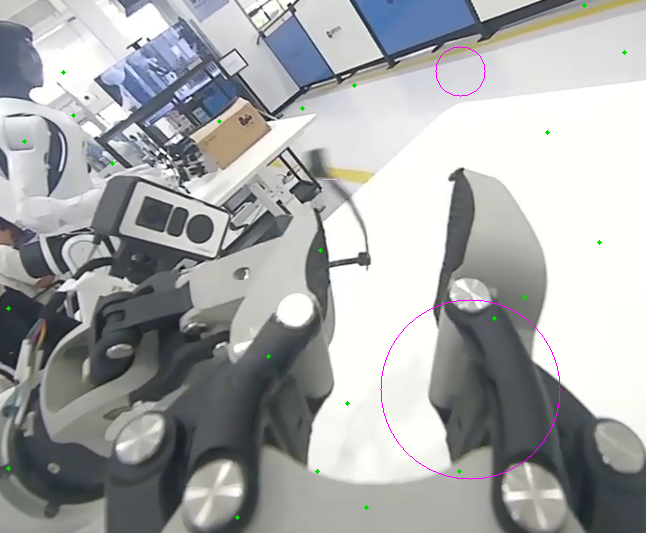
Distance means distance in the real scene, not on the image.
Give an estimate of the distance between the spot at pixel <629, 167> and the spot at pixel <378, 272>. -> It comes to 27.3 cm.
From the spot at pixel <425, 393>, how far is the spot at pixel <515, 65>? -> About 231.9 cm, straight-line.
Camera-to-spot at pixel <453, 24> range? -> 281.3 cm or so.
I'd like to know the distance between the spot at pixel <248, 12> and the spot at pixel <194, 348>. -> Estimated: 580.1 cm.
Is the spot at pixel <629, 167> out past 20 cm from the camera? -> Yes
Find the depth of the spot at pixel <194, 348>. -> About 19.9 cm from the camera.
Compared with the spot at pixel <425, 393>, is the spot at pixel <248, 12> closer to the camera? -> No
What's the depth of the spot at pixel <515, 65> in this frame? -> It's about 203.0 cm away.
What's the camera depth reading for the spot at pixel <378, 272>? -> I'd say 47.6 cm.
